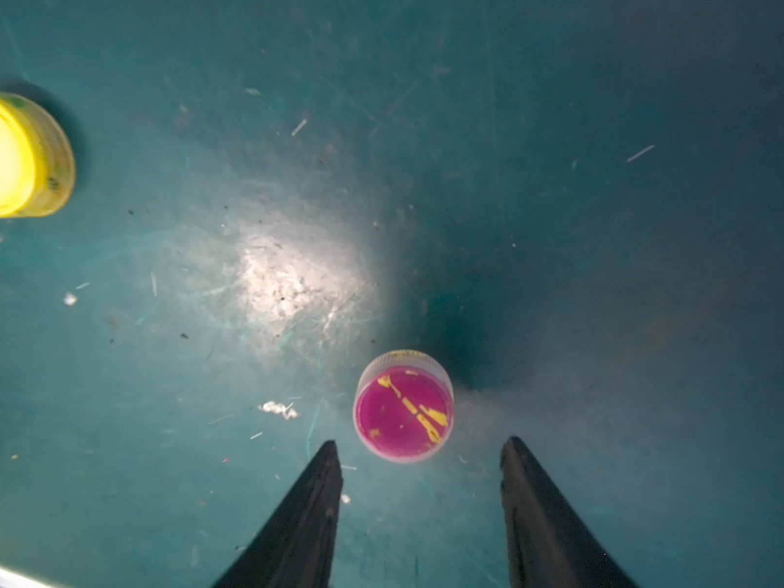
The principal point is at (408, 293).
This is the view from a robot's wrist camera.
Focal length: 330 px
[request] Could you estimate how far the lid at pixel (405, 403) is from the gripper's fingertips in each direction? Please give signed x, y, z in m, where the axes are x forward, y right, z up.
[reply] (-0.005, -0.003, 0.018)
